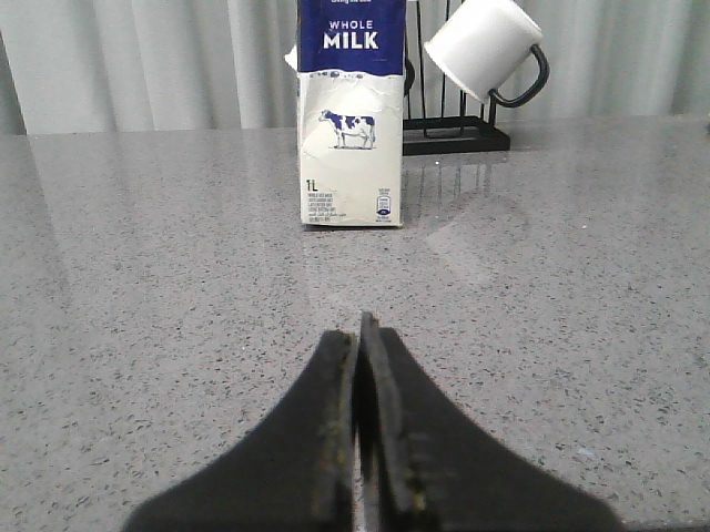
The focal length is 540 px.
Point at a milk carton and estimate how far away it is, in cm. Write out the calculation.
Location: (351, 39)
Opposite edges: (298, 111), (401, 113)
Span in the image = √((401 - 298)² + (113 - 111)²) = 103 px
Physical span ≈ 7.1 cm
Distance = focal length × physical span / span in the image = 540 × 7.1 / 103 = 37.2 cm
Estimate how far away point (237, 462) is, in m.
0.068
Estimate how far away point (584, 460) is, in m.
0.200
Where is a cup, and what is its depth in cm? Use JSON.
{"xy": [489, 36], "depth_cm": 53.1}
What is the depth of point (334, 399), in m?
0.087
